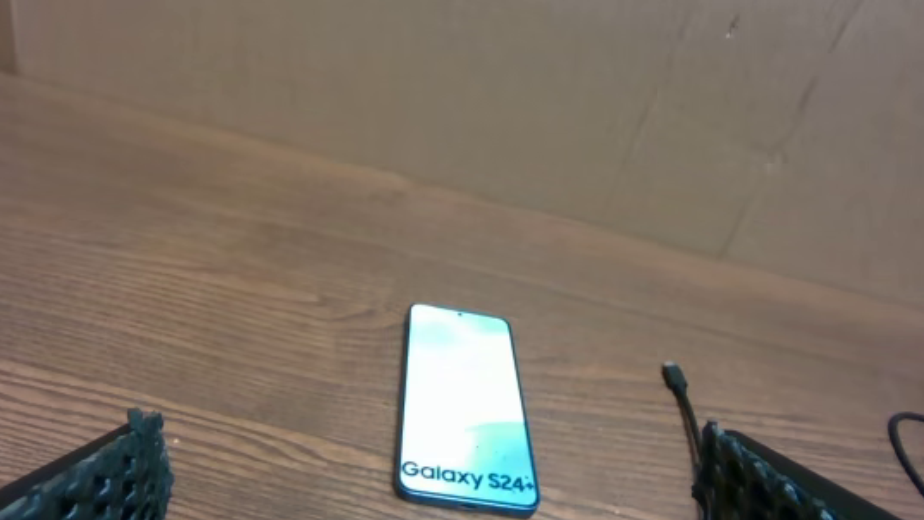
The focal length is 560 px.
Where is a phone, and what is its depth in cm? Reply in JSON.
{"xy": [465, 445], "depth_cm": 30.6}
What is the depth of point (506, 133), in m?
0.600
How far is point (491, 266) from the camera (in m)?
0.499
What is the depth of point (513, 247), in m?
0.539
